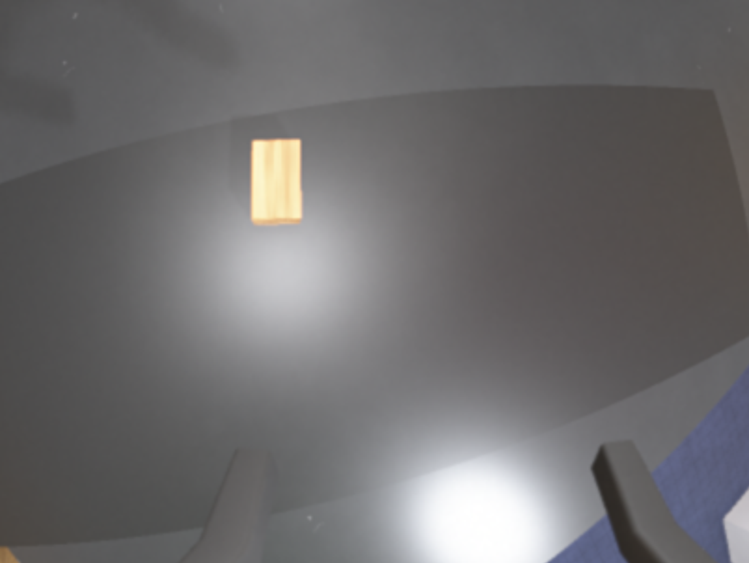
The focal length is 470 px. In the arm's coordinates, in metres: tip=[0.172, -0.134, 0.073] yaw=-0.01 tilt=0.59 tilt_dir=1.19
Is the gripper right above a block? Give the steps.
Block: pixel (274, 181)
Spot straight below the gripper: (352, 371)
Error right in the picture ~ -0.039 m
Error up in the picture ~ 0.091 m
Picture right, in the arm's axes = (cos(yaw), sin(yaw)) = (cos(-0.01), sin(-0.01)) = (1.000, -0.010)
Picture up, in the arm's axes = (-sin(yaw), cos(yaw)) = (0.010, 1.000)
Move = error right * picture right + error up * picture up = -0.039 * (1.000, -0.010) + 0.091 * (0.010, 1.000) = (-0.038, 0.091) m
New position = tip + move = (0.172, -0.134) + (-0.038, 0.091) = (0.134, -0.043) m
Length of the move = sqrt((-0.038)**2 + 0.091**2) = 0.099 m
Lined up (within 0.02 m)? 0.099 >= 0.02, so no
